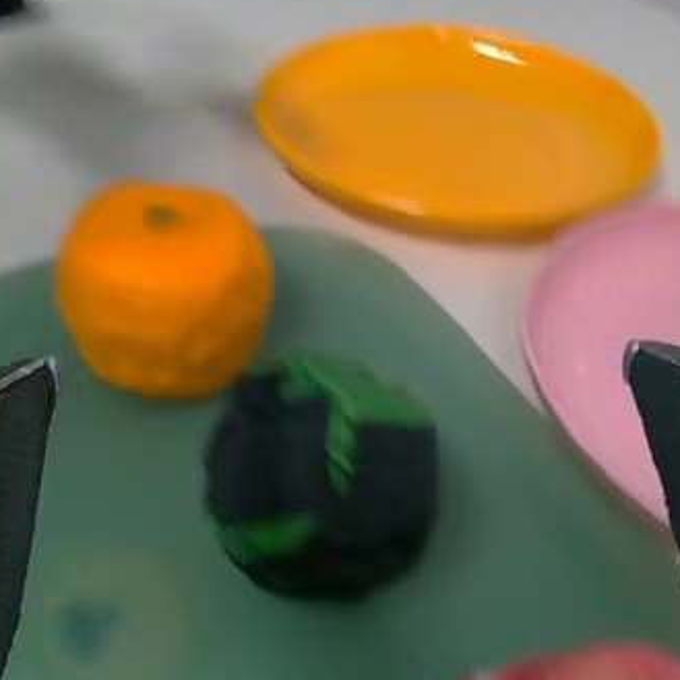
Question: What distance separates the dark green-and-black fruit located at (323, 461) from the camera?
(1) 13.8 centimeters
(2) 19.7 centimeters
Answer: (2) 19.7 centimeters

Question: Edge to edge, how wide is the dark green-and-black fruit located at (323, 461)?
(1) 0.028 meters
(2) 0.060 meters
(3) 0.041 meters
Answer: (2) 0.060 meters

